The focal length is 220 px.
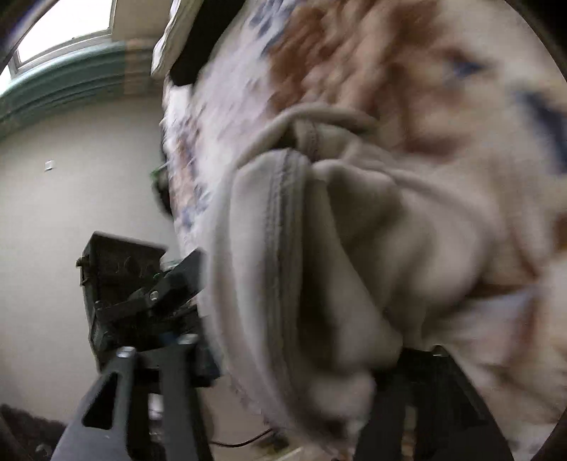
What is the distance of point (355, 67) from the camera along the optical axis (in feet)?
0.275

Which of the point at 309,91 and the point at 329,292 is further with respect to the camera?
the point at 309,91

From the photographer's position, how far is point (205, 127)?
0.301m

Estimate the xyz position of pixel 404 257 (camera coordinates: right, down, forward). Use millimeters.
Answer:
(42, 6, 65)

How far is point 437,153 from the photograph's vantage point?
0.067m

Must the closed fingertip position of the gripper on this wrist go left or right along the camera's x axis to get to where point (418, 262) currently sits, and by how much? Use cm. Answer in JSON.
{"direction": "right", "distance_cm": 4.7}

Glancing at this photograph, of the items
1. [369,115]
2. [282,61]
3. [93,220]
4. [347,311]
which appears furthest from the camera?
[93,220]

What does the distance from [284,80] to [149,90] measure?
2501 millimetres

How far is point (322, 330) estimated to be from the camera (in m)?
0.060

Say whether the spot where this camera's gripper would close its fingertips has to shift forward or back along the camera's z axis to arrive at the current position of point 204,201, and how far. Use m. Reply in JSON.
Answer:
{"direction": "forward", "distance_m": 0.217}

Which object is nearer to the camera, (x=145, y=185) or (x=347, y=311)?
(x=347, y=311)

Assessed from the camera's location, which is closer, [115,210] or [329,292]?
[329,292]

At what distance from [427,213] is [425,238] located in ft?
0.034

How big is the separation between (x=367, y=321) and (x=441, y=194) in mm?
55

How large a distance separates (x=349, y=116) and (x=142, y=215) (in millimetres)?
2149

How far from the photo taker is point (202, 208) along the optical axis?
359 millimetres

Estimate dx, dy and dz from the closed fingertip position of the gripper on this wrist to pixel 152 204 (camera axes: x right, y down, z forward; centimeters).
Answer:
(-122.5, -36.6, 170.2)

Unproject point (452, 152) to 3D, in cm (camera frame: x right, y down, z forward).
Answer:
(6.8, -3.4, 6.1)

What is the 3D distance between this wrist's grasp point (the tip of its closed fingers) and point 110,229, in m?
2.099

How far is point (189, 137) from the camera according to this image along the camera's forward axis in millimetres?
412

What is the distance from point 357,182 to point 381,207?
0.039ft

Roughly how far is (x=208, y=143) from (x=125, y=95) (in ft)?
7.737

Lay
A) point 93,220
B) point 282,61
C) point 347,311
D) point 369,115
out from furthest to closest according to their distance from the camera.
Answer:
1. point 93,220
2. point 282,61
3. point 369,115
4. point 347,311

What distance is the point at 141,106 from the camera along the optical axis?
1.677 meters

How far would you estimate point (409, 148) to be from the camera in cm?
7.7

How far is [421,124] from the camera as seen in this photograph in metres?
0.069

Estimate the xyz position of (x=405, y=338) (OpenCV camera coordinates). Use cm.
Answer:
(4.9, 3.9, 6.8)
